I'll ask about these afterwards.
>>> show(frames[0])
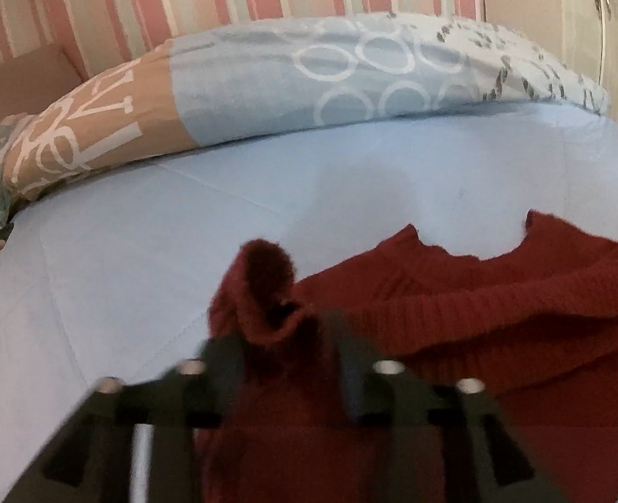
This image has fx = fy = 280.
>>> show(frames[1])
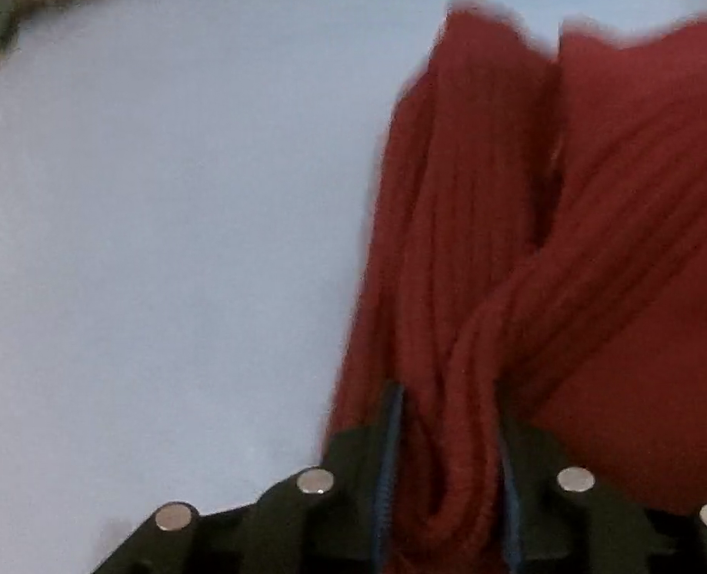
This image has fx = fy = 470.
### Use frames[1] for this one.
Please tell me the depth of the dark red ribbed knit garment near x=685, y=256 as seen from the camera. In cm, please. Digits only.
10.5

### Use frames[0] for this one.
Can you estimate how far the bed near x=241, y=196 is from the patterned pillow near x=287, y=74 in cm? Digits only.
20.0

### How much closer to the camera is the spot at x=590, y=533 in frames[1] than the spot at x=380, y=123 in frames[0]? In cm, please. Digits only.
32.4

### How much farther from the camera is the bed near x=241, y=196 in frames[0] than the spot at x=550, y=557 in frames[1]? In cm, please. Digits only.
23.8

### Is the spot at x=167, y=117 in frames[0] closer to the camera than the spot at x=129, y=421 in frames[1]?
No

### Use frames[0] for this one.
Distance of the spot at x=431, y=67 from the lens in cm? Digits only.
34.2

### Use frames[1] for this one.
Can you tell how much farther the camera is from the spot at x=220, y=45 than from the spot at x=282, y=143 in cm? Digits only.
8.4

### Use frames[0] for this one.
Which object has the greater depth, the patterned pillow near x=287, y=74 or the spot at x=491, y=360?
patterned pillow near x=287, y=74

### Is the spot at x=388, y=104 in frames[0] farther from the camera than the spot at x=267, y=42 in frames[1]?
Yes

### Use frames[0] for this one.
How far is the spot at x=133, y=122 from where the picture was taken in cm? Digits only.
34.0

